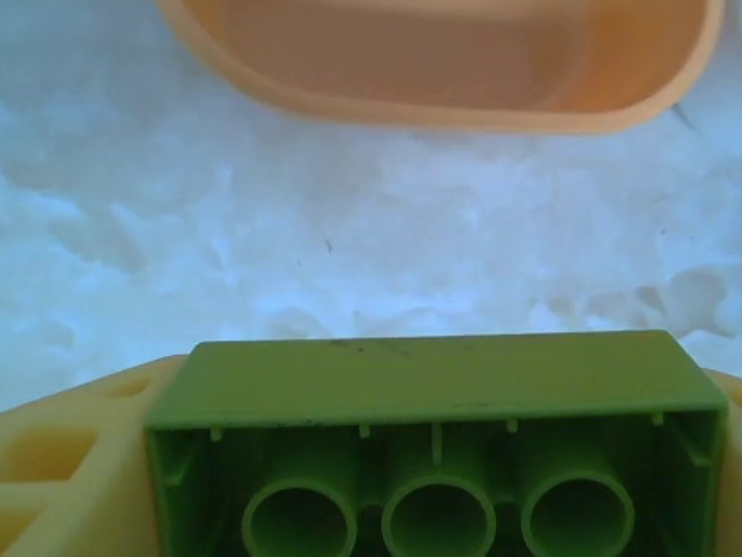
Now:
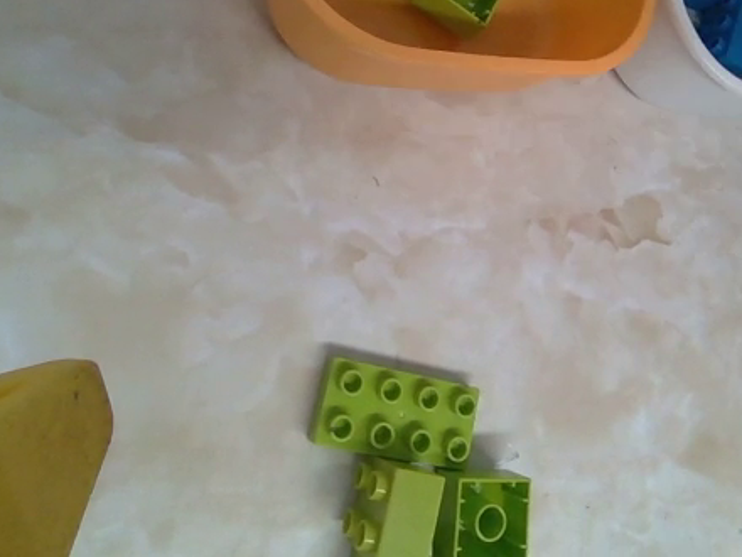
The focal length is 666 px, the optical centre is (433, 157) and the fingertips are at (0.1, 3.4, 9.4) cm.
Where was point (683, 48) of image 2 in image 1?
out of view
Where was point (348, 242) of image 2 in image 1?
[284, 323]
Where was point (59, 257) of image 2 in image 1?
out of view
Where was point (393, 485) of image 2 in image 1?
out of view
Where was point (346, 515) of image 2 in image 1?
out of view
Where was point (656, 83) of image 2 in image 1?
[729, 125]
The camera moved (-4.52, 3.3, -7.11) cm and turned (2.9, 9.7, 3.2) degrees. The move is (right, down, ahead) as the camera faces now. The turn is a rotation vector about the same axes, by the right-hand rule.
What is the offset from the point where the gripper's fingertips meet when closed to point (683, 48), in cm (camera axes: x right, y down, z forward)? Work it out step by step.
Match in image 1: out of view, so can't triangulate
Depth ~ 28.8 cm
Right of the camera = (x - centre x) * depth / focal length = (683 - 433) * 28.8 / 666 = 10.8 cm
Down from the camera = (y - centre y) * depth / focal length = (48 - 157) * 28.8 / 666 = -4.7 cm
From the fingertips = (right, down, depth) - fingertips = (10.8, -4.7, 28.8) - (0.1, 3.4, 9.4) = (10.7, -8.1, 19.4) cm
Between the fingers? no
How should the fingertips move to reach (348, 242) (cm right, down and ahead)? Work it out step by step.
Match in image 1: (284, 323)
Lens distortion: small
Without the rotation = (284, 323) rotated by (-2.9, -9.7, -3.2) degrees = (168, 381)
Disparity in x = 168 - 348 = -180 px
Pixels from centre = 168 - 433 = -265 px
Depth = (focal length * move right - pixels from centre * move ahead) / disparity = (666 * (-4.52) - (-265) * (-7.11)) / (-180) = (-3010.32 - 1884.15) / (-180) = -4894.47 / (-180) = 27.2 cm
Right of the camera = (x - centre x) * depth / focal length = (348 - 433) * 27.2 / 666 = -3.5 cm
Down from the camera = (y - centre y) * depth / focal length = (242 - 157) * 27.2 / 666 = 3.5 cm
From the fingertips = (right, down, depth) - fingertips = (-3.5, 3.5, 27.2) - (0.1, 3.4, 9.4) = (-3.6, 0.1, 17.8) cm
Between the fingers? no
